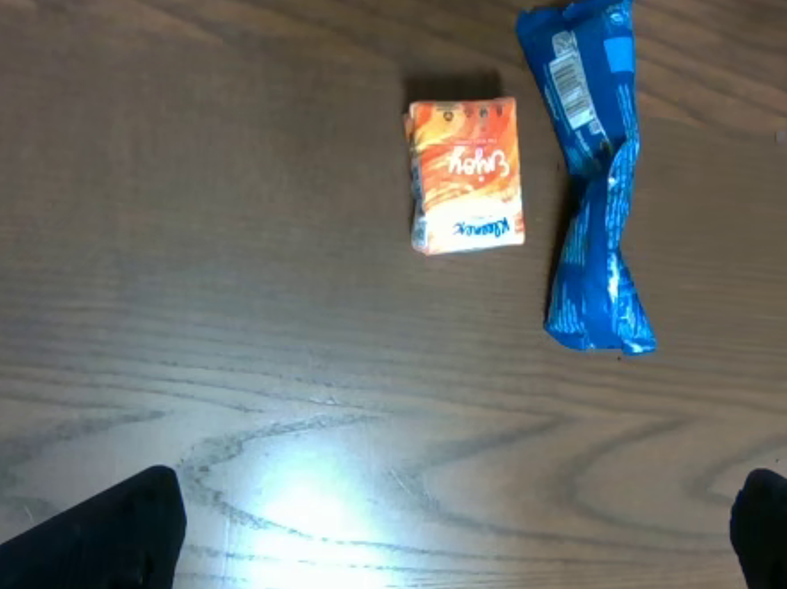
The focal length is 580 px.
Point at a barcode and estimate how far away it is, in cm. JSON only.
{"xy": [570, 84], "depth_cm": 29.2}
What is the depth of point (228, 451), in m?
0.296
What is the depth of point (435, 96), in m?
0.302
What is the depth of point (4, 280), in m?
0.262
